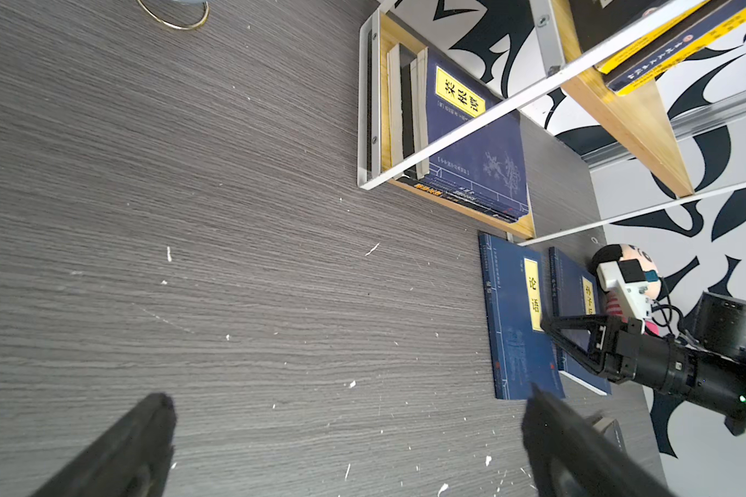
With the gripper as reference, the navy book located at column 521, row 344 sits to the right.
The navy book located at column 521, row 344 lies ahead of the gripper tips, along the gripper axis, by 27.7 centimetres.
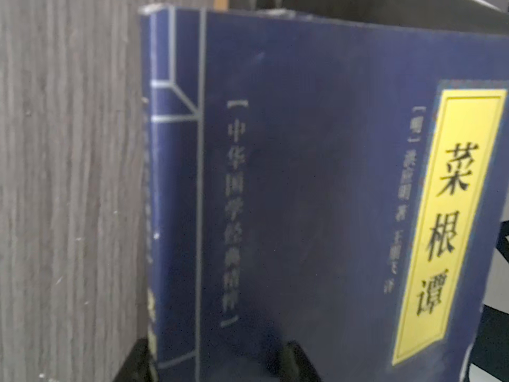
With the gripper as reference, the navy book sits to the right.
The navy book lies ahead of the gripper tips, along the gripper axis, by 1.6 centimetres.
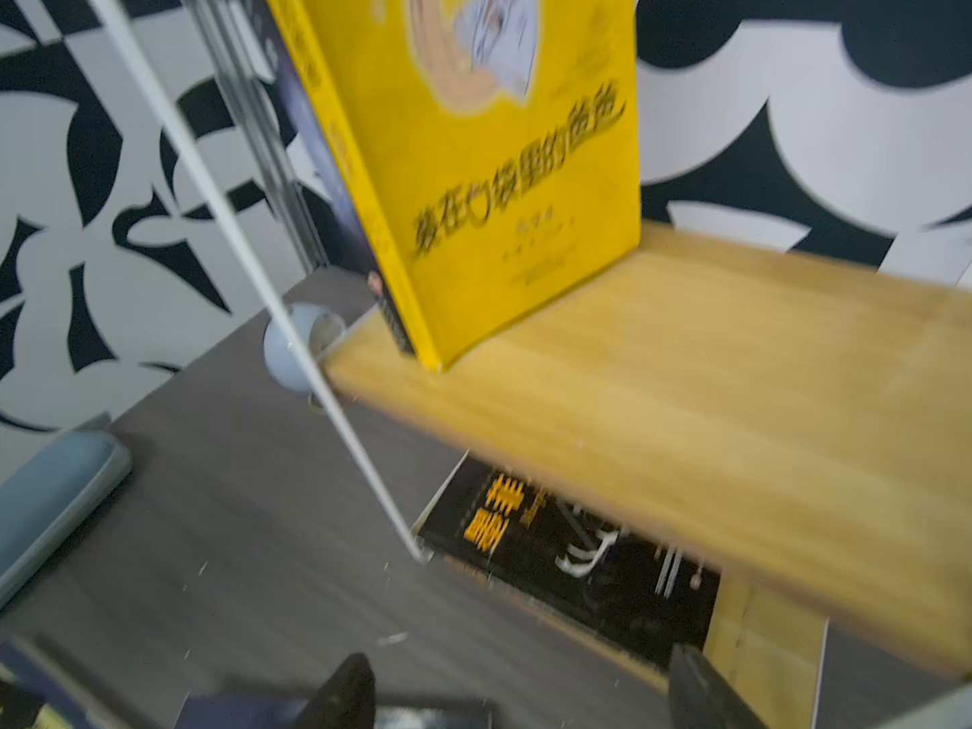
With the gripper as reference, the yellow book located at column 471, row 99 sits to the left.
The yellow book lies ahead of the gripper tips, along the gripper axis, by 14.9 centimetres.
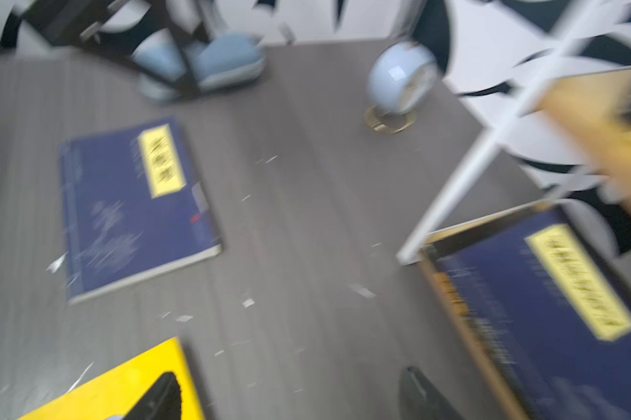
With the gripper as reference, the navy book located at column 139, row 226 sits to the left.
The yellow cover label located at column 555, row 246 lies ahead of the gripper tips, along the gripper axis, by 18.2 centimetres.
